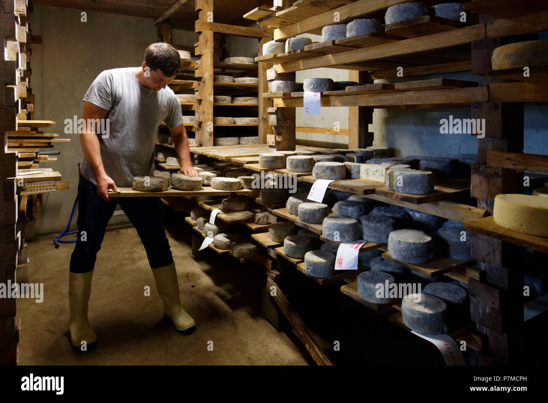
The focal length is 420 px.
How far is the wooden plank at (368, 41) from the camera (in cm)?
244.7
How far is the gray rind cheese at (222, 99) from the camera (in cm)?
566.4
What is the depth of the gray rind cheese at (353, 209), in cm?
287.9
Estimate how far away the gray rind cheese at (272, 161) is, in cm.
317.8
